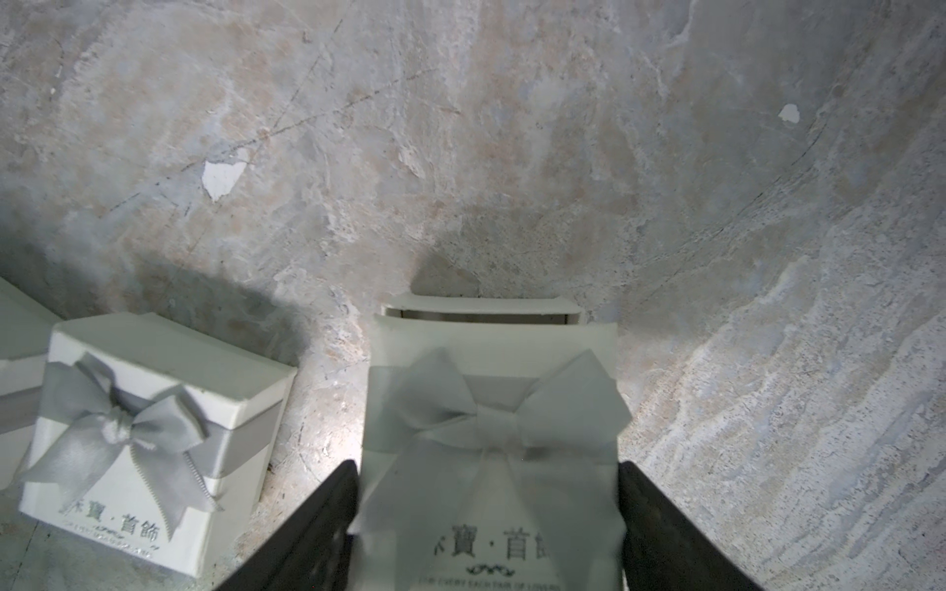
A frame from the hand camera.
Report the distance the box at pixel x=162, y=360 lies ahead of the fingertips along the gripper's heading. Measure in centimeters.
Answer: The box at pixel x=162, y=360: 3.5 centimeters.
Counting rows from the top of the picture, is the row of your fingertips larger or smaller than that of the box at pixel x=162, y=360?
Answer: The row number is larger for the fingertips.
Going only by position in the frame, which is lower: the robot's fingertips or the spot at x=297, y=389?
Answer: The robot's fingertips are lower in the frame.
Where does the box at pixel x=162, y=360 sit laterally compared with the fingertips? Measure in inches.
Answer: 4.7 inches to the left to line up with the box at pixel x=162, y=360.
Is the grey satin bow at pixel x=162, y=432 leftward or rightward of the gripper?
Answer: Should be left.
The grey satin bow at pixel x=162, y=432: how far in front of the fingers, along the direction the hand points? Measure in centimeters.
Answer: 2.2 centimeters in the pointing direction.
